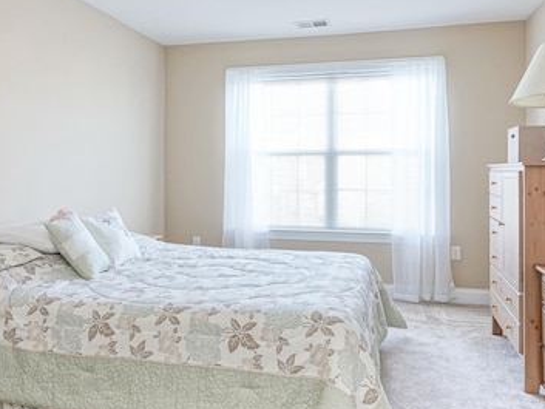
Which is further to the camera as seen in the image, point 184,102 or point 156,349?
point 184,102

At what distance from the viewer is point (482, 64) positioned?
4176mm

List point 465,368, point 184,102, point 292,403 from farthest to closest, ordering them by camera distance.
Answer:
point 184,102 → point 465,368 → point 292,403

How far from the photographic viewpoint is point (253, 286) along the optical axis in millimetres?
2467

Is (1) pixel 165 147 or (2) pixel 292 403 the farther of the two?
(1) pixel 165 147

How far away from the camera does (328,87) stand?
14.9 feet

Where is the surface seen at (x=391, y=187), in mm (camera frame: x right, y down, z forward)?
(1096, -171, 4431)

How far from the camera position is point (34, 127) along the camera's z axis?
3.06 m

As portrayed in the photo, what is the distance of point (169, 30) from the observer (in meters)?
4.27

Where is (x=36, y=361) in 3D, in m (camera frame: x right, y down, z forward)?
(-1.06, 0.69, 2.14)

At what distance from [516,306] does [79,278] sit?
245 centimetres

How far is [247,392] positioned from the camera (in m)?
1.95

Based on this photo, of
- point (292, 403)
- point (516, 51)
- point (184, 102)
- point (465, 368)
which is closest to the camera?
point (292, 403)

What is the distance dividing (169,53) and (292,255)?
9.21ft

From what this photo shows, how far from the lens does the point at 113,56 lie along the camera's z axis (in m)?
3.92

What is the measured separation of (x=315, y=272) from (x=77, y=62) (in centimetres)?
237

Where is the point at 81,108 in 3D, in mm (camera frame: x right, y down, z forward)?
(-1468, -737, 3520)

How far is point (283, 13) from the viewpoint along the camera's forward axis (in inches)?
149

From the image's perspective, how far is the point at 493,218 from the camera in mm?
3431

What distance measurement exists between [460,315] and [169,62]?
3.64 metres

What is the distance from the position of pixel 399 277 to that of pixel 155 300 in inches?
111

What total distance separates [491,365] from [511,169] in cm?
120

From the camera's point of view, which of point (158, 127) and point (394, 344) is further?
point (158, 127)
